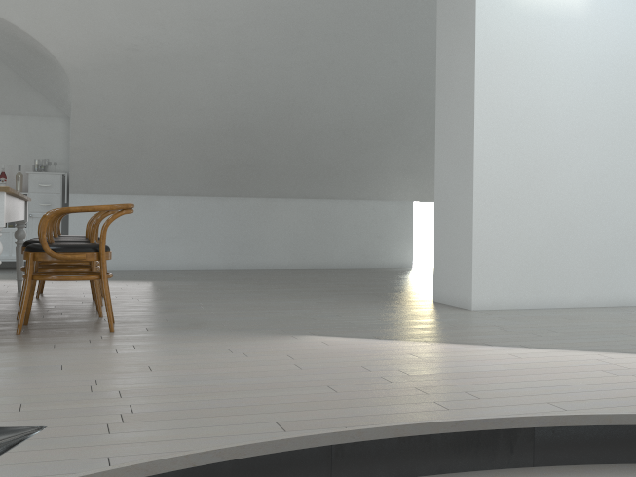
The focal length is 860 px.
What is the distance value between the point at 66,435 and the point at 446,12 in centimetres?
501

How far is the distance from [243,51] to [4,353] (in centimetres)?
536

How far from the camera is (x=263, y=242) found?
1105 centimetres

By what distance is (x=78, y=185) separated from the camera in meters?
10.3

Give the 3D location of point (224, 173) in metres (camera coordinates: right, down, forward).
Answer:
(-1.12, -0.78, 10.51)

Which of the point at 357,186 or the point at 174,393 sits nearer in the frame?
the point at 174,393

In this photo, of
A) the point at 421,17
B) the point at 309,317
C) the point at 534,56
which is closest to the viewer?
the point at 309,317

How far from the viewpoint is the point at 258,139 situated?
10091 millimetres

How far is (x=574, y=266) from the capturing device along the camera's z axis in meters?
6.51

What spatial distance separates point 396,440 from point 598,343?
2238 millimetres

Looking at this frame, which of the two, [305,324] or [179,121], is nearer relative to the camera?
[305,324]

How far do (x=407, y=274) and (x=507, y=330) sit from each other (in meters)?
5.18

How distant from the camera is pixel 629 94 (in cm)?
661

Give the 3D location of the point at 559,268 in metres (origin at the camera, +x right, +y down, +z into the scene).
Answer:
(1.84, 0.23, 6.47)

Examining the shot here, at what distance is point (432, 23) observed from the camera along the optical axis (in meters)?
8.97

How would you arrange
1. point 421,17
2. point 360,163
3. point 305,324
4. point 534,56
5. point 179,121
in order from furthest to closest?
point 360,163 > point 179,121 > point 421,17 > point 534,56 > point 305,324

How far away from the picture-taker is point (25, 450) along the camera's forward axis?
8.21ft

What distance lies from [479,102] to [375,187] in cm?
499

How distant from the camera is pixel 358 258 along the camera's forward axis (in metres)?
11.4

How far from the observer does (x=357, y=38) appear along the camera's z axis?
29.5 ft

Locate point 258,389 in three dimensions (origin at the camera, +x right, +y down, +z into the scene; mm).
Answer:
(-225, 580, 3351)

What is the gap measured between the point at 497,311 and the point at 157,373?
321 centimetres

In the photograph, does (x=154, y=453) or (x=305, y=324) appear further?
(x=305, y=324)
